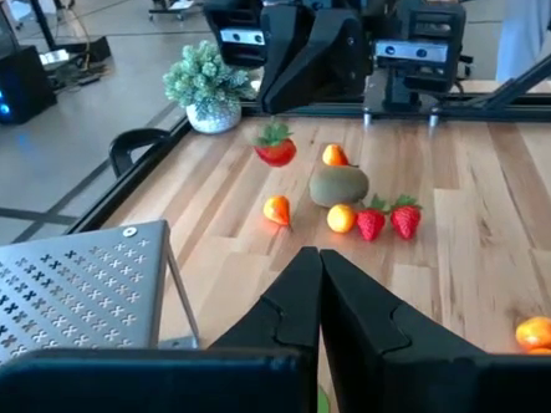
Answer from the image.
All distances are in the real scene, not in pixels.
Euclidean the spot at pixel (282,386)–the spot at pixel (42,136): 356 cm
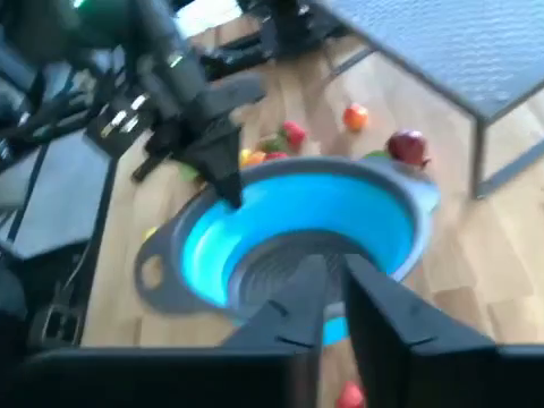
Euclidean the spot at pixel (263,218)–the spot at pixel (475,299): 22 cm
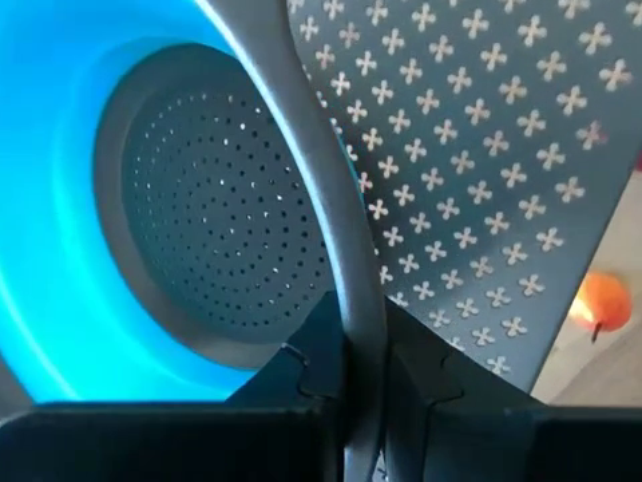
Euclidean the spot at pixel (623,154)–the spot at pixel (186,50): 14 cm
